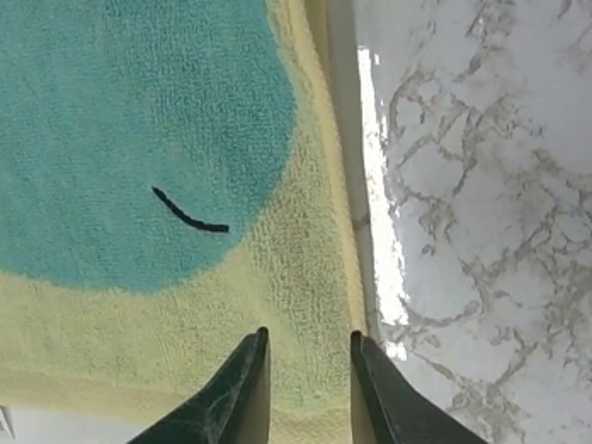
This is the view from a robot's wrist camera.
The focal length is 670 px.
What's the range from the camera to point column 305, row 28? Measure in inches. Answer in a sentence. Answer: I'd estimate 7.2in.
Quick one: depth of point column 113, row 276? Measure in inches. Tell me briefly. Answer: Depth: 9.5in.
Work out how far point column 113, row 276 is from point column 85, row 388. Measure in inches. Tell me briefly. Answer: Approximately 2.2in.
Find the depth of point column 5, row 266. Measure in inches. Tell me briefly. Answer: Roughly 10.3in.
